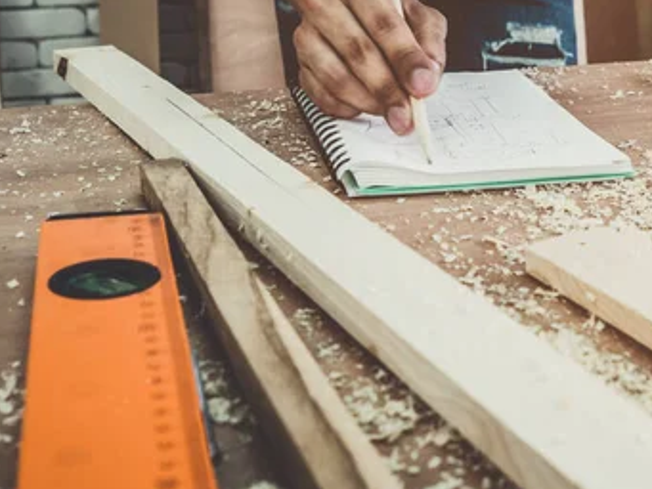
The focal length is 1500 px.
true distance the spiral notebook at (467,140) to the pencil at (398,6):
96 millimeters
